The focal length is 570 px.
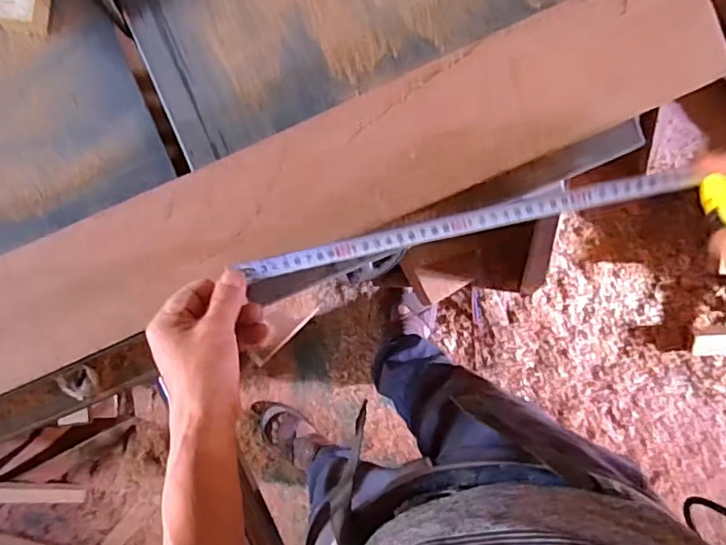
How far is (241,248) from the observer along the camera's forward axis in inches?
20.42

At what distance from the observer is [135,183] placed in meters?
0.547

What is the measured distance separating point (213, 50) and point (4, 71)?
0.206 m

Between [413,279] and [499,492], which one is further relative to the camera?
[413,279]

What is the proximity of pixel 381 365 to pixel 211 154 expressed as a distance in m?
0.665

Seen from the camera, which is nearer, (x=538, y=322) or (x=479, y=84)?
(x=479, y=84)

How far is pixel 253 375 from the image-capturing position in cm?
123.4

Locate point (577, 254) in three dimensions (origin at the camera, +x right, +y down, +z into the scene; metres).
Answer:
(0.443, -0.030, 1.294)

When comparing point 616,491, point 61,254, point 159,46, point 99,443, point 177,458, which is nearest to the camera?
point 177,458

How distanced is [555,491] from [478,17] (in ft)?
1.390

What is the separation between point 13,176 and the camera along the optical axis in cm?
53.6

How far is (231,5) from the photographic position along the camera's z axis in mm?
557

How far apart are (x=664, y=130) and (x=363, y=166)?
88.8cm

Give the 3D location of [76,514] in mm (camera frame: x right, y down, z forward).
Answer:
(-672, 567, 1224)

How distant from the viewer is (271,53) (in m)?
0.558

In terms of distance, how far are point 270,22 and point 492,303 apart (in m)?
0.836

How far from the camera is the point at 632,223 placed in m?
1.286

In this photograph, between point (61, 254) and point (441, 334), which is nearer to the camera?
point (61, 254)

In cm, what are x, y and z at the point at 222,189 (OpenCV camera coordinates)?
(-13.0, -7.4, 51.5)

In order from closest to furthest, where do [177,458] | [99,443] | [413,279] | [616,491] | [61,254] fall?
[177,458], [616,491], [61,254], [413,279], [99,443]

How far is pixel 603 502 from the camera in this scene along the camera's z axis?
0.386m

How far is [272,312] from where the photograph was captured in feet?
3.167

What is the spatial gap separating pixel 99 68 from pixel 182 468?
0.396 metres
